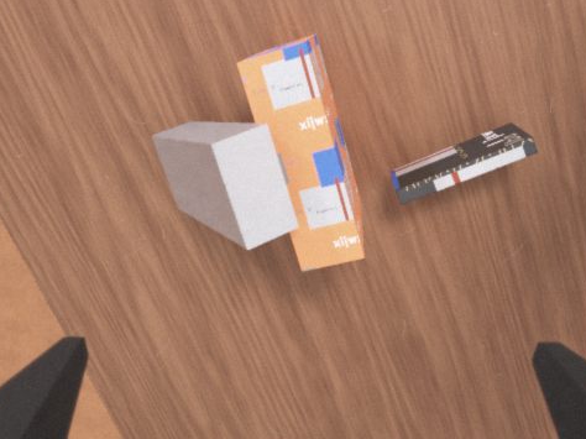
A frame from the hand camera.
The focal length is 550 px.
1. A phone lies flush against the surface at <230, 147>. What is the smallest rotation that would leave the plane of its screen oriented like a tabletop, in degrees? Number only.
32
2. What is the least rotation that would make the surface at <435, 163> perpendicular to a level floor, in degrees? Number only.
0
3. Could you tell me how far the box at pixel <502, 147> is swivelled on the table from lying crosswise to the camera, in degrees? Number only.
25
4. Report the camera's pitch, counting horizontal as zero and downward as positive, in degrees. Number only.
69
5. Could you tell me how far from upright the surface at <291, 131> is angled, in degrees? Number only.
90
